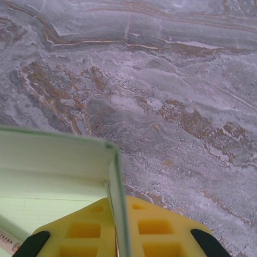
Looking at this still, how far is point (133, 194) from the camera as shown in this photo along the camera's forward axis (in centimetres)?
20.7

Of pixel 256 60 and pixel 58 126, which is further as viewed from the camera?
pixel 256 60

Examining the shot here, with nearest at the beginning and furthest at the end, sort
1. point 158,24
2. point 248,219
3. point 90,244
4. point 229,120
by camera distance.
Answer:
point 90,244, point 248,219, point 229,120, point 158,24

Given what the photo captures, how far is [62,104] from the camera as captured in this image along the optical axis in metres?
0.221

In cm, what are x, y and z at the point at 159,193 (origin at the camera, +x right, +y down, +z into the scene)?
(3.1, 6.5, 21.0)

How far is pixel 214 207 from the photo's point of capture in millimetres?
213

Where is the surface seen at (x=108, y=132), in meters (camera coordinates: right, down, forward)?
(-0.021, 0.004, 0.219)

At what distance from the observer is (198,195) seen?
0.214 metres

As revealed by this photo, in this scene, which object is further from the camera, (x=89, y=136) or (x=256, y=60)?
(x=256, y=60)

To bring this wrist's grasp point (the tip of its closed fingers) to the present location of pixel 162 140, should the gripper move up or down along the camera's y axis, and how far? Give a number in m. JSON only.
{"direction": "up", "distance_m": 0.023}

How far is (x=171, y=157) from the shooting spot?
220 mm

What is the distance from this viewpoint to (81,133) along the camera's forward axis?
0.216m

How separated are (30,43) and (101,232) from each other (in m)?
0.238

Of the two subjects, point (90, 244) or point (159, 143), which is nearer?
point (90, 244)

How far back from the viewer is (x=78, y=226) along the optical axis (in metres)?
0.071

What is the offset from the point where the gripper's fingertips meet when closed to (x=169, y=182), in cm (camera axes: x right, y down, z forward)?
(4.5, 1.9, 12.1)

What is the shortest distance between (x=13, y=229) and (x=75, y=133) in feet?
0.340

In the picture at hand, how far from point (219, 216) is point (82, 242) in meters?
0.193

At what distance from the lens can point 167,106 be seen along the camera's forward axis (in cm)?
23.3

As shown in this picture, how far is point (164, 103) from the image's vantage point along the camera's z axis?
23.3 centimetres

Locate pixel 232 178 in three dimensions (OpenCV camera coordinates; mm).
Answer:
(108, 53, 222)

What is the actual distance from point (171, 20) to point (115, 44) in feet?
0.261

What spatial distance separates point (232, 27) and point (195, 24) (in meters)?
0.047

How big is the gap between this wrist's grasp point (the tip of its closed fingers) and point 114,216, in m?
0.023

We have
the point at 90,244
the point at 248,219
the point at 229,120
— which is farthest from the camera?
the point at 229,120

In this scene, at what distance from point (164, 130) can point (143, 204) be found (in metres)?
0.149

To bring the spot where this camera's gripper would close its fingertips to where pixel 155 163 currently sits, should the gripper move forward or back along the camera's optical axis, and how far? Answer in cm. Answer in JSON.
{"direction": "forward", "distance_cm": 12.3}
